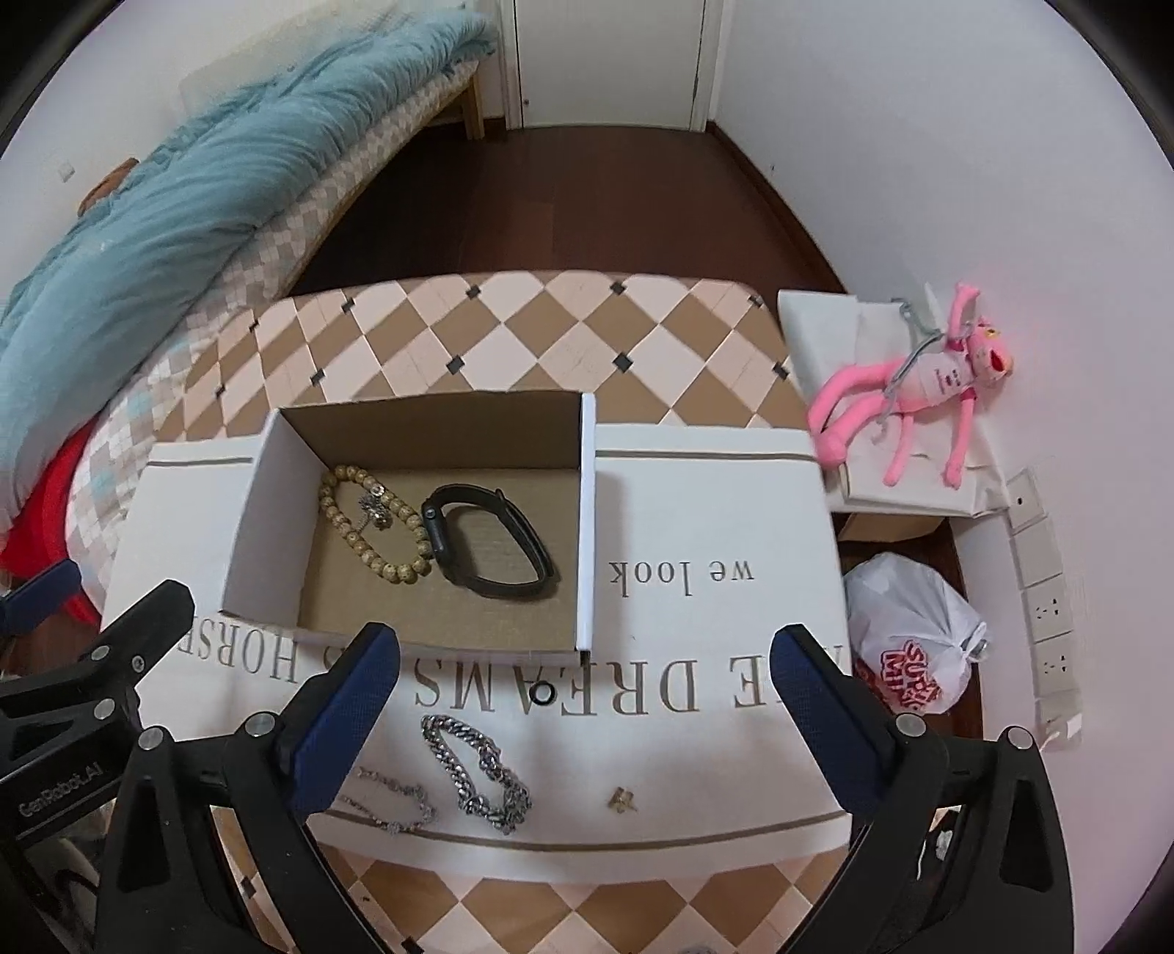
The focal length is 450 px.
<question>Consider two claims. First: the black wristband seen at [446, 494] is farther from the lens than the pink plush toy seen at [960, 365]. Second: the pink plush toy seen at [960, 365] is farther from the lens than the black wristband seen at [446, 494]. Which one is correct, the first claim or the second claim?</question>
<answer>The second claim</answer>
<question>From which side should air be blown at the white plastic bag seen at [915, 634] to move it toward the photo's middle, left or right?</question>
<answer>Right</answer>
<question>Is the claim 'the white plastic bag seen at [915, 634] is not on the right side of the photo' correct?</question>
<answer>No</answer>
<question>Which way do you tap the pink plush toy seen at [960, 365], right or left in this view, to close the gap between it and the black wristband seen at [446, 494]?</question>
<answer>Left</answer>
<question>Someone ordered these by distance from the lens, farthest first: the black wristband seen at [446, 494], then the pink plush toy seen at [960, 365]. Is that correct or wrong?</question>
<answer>Wrong</answer>
